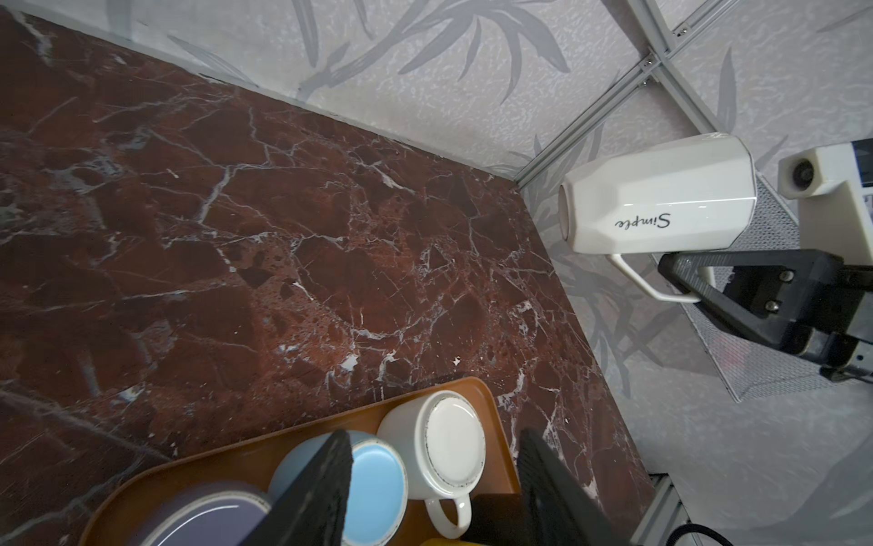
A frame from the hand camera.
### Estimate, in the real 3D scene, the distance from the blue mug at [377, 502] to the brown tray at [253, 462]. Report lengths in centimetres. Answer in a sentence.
The distance separating the blue mug at [377, 502] and the brown tray at [253, 462] is roughly 12.3 cm.

